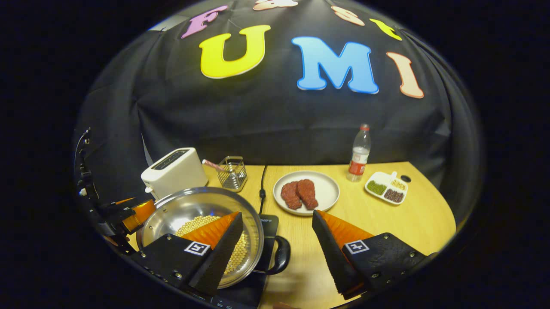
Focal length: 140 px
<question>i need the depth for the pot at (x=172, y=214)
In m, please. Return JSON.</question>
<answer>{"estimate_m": 0.222}</answer>
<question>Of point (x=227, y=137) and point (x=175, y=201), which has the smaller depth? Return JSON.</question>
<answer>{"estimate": "point (x=175, y=201)"}</answer>
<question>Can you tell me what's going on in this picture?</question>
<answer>A gripper with two orange-and-black fingers faces a wooden table set with a metal pot, a white toaster, a plate of meat-like pieces, a bottle and a divided dish, in front of a black cloth with colorful letters.</answer>
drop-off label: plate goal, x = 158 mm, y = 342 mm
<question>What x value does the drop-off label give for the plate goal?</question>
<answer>158 mm</answer>
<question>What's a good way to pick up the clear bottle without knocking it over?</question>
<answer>Grip it gently around the middle and lift straight up.</answer>
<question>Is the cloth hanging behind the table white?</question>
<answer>No, it's black.</answer>
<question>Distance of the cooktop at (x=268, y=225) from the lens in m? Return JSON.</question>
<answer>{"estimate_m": 0.259}</answer>
